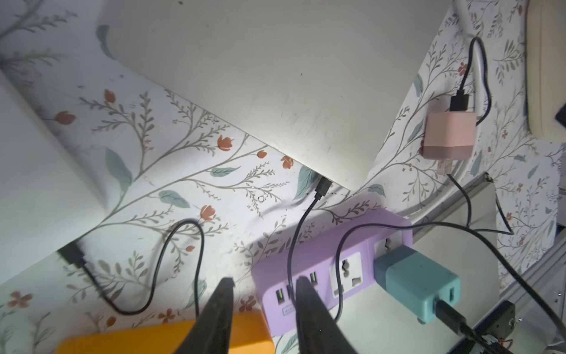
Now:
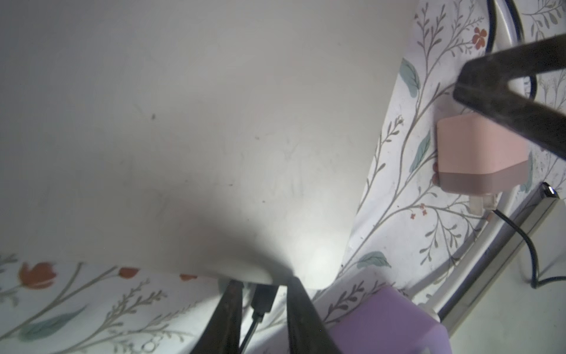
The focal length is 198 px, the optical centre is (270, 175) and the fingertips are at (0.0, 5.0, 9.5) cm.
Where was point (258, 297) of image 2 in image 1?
[321, 183]
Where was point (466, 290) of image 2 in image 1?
[425, 225]
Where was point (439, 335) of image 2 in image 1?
[407, 232]
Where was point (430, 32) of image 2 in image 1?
[435, 59]
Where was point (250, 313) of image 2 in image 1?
[313, 194]
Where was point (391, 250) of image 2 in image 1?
[387, 186]
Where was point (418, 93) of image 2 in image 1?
[421, 95]
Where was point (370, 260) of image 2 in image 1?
[375, 189]
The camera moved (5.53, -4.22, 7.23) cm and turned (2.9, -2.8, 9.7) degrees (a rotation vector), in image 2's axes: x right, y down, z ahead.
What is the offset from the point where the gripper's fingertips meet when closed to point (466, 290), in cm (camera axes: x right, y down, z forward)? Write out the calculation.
Same point in image 1: (425, 225)
Lens distortion: small
Corrected for the turn = (425, 225) rotated by (-2.9, 2.8, -9.7) degrees = (451, 209)
Parallax in y = 209 - 290 = -81 px
Pixels from centre = 209 - 175 = 34 px
Depth = (focal length × move down - pixels from centre × move ahead) / parallax = (198 × (-4.22) - 34 × 7.23) / (-81) = (-835.56 - 245.82) / (-81) = -1081.38 / (-81) = 13.4 cm
Right of the camera ≈ 13.3 cm
Down from the camera ≈ 7.4 cm
Offset = (right, down, depth) - fingertips = (13.3, 7.4, 13.4) - (0.0, 5.0, 9.5) = (13.3, 2.4, 3.9) cm
Between the fingers? no
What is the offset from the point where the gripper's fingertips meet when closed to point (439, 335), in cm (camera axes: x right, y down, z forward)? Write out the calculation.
Same point in image 1: (407, 232)
Lens distortion: small
Corrected for the turn = (407, 232) rotated by (-2.9, 2.8, -9.7) degrees = (433, 219)
Parallax in y = 219 - 335 = -116 px
Pixels from centre = 219 - 175 = 44 px
Depth = (focal length × move down - pixels from centre × move ahead) / parallax = (198 × (-4.22) - 44 × 7.23) / (-116) = (-835.56 - 318.12) / (-116) = -1153.68 / (-116) = 9.9 cm
Right of the camera ≈ 8.5 cm
Down from the camera ≈ 7.5 cm
Offset = (right, down, depth) - fingertips = (8.5, 7.5, 9.9) - (0.0, 5.0, 9.5) = (8.5, 2.5, 0.4) cm
Between the fingers? no
